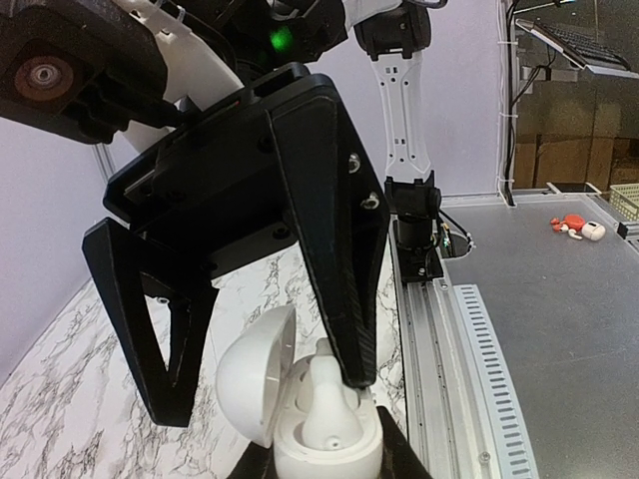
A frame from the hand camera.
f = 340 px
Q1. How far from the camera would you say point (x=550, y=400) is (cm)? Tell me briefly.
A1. 29.3 centimetres.

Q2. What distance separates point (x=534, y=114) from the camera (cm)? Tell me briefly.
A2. 203.7 centimetres.

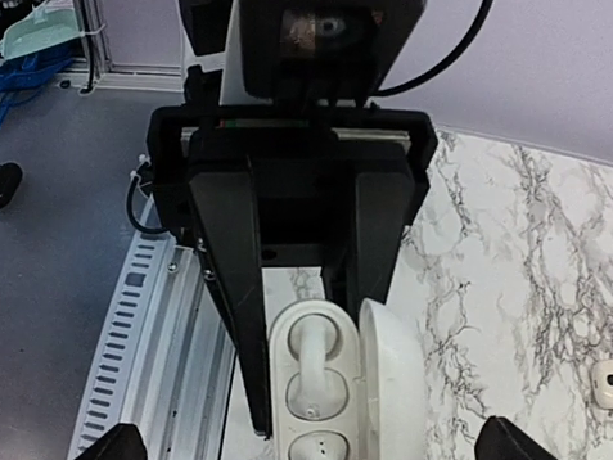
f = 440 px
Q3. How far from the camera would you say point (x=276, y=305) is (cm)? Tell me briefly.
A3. 40.9 centimetres.

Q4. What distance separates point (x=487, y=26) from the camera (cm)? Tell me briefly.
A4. 51.3 centimetres.

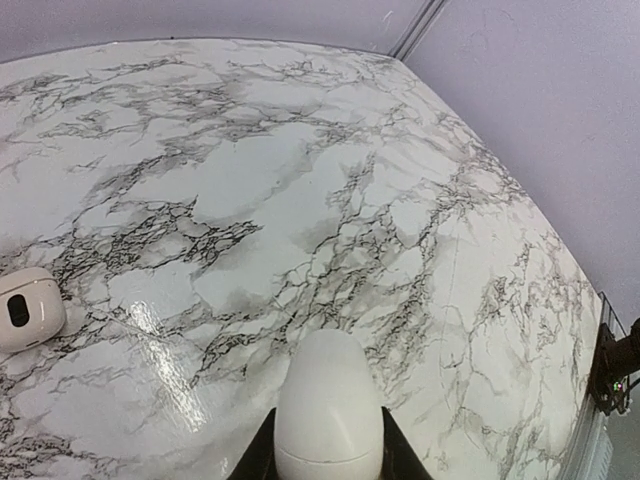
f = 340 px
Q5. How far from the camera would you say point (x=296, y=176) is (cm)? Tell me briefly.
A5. 31.3 centimetres.

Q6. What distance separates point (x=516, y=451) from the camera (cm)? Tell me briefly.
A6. 24.5 centimetres.

